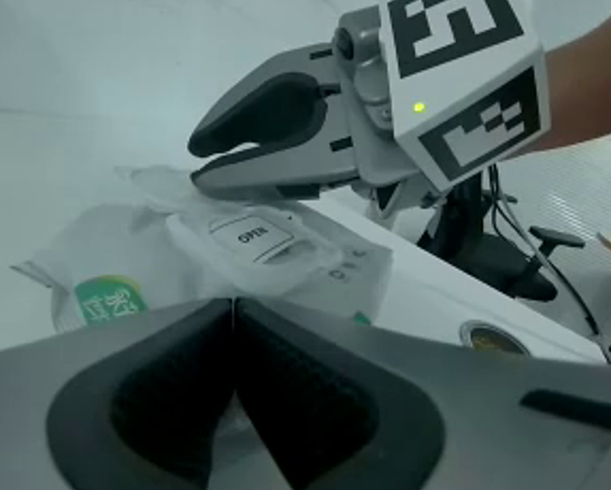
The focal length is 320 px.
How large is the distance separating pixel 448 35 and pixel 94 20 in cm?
42.9

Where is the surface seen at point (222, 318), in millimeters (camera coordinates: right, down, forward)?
(-26, 25, 106)

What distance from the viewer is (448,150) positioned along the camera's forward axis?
136 millimetres

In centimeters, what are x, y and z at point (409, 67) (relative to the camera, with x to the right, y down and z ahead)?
(4.8, -7.2, 12.3)

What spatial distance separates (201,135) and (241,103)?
0.111 ft

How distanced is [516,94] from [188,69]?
49.2 centimetres

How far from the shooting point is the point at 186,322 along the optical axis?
93 mm

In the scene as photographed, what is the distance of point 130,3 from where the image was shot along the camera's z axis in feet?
1.021

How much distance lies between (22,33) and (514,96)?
473 mm

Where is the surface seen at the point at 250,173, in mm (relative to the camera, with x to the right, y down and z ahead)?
(-30, -39, 176)

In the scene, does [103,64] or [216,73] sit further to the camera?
[216,73]

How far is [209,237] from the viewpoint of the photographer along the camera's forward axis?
0.151 m

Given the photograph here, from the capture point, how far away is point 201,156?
202mm

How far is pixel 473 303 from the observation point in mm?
310

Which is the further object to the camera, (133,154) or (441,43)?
(133,154)

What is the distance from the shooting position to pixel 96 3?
0.910 feet

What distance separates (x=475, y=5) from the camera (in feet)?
0.350

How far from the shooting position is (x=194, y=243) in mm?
144

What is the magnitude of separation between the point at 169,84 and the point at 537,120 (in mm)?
491

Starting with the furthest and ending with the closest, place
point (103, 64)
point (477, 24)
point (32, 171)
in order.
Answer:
1. point (103, 64)
2. point (32, 171)
3. point (477, 24)

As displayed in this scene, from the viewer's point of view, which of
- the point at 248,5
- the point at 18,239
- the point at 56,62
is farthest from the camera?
the point at 248,5

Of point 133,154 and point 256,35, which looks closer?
point 133,154

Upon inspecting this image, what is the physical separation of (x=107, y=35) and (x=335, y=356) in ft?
1.533
